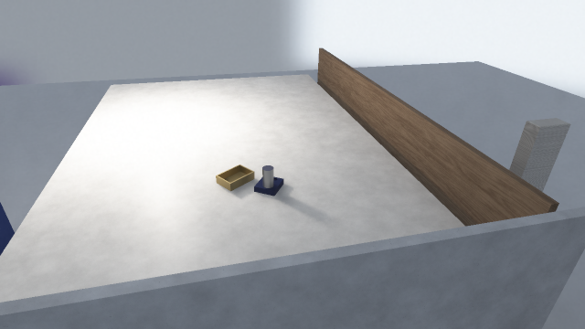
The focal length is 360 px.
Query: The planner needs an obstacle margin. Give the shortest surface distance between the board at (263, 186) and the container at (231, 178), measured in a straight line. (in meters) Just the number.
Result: 0.03
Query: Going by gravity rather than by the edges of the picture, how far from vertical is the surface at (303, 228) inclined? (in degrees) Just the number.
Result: 90
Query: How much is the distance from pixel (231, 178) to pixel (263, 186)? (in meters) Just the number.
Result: 0.12
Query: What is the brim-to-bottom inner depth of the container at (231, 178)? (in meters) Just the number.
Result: 0.02
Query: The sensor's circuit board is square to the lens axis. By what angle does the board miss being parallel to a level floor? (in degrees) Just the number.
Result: 61
